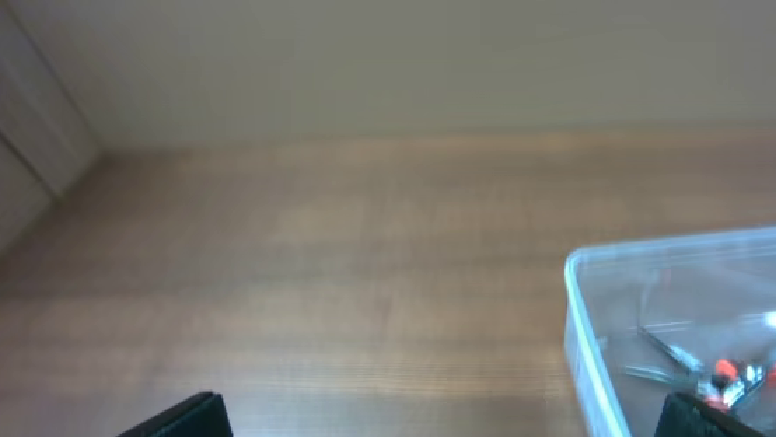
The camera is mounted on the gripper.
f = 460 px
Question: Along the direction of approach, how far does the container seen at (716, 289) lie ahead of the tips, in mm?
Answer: 252 mm

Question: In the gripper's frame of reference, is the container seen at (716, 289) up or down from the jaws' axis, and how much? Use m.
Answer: 0.12 m down

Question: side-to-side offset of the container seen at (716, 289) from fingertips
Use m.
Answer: 0.22 m to the right

